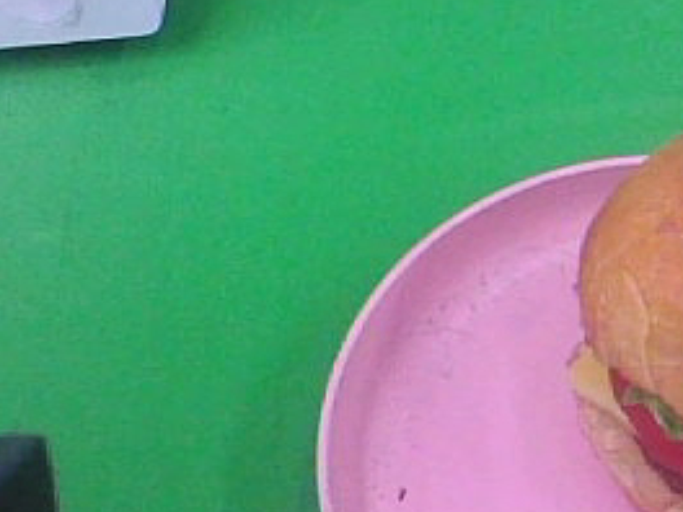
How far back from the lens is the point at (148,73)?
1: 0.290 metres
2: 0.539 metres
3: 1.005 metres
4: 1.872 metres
2

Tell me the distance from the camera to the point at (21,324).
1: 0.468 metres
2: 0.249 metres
1

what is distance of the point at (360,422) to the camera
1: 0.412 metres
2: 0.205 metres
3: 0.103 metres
1

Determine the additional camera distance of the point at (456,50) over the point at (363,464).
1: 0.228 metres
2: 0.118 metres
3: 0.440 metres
2

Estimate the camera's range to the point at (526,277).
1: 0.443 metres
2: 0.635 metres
1

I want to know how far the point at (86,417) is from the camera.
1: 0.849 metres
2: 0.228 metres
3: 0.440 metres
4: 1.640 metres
3

